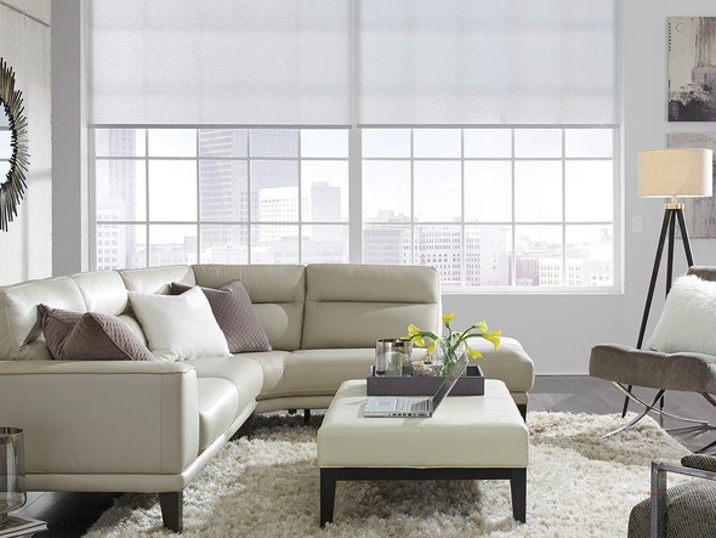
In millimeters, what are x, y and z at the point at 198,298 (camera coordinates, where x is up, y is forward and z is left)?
(-154, 5067, 849)

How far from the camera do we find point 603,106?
7.22 metres

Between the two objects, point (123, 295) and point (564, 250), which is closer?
point (123, 295)

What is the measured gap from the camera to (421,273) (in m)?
5.74

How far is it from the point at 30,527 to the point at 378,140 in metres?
4.73

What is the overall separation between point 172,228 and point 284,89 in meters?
1.37

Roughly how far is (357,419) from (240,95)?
411cm

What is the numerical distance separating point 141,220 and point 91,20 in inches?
61.2

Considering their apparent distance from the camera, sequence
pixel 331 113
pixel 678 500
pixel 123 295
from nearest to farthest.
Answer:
1. pixel 678 500
2. pixel 123 295
3. pixel 331 113

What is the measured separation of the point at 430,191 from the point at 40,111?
2.97 metres

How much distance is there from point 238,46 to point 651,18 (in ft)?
10.1

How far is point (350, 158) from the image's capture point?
7.25 meters

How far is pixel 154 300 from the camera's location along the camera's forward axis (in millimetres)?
4744

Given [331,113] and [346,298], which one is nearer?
[346,298]

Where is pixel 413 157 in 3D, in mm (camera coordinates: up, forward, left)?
(861, 7349, -424)

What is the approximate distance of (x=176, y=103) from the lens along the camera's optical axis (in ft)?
23.3

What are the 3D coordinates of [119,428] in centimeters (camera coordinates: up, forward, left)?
(-56, 339, 85)

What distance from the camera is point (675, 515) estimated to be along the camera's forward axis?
2.34 metres

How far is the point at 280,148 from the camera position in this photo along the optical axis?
23.9 ft

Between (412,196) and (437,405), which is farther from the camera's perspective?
(412,196)

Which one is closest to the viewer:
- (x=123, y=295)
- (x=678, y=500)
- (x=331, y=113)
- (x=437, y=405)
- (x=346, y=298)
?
(x=678, y=500)

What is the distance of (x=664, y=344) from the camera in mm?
5142

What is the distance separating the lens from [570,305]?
7.22 metres
